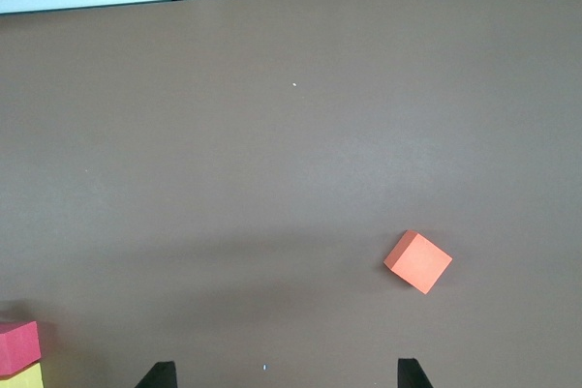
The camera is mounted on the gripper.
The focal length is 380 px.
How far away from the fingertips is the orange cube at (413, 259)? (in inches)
From the end effector fingertips to the orange cube at (413, 259) it is 14.6 in.
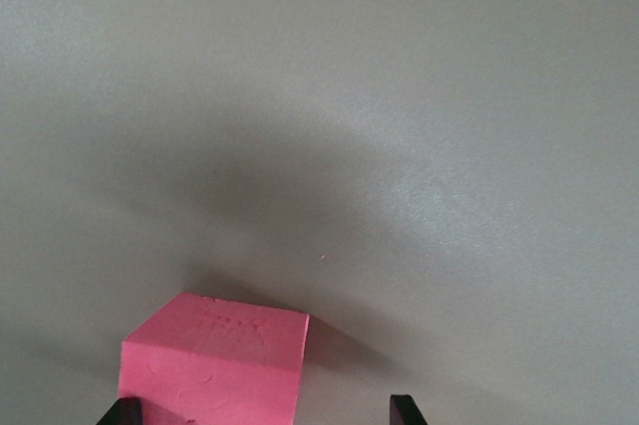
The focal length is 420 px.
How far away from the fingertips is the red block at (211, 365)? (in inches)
From the end effector fingertips to the red block it is 1.5 in.
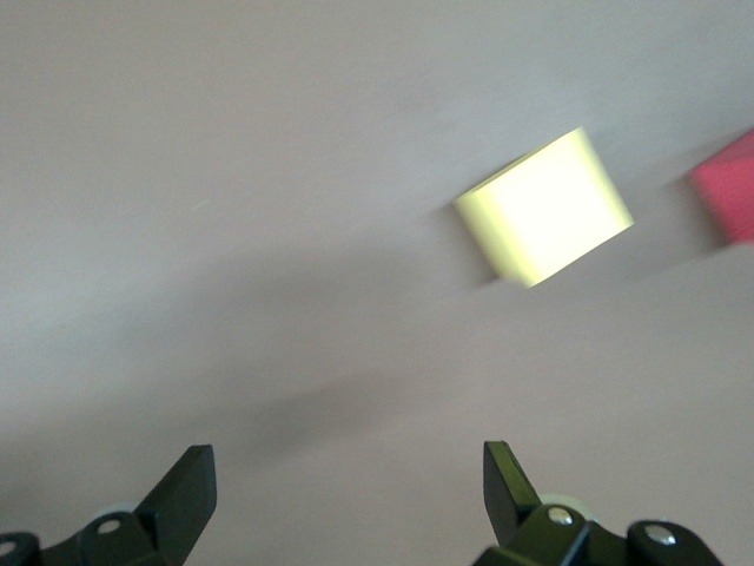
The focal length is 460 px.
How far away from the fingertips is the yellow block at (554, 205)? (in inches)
From the end effector fingertips to the yellow block at (554, 205) it is 6.7 in.
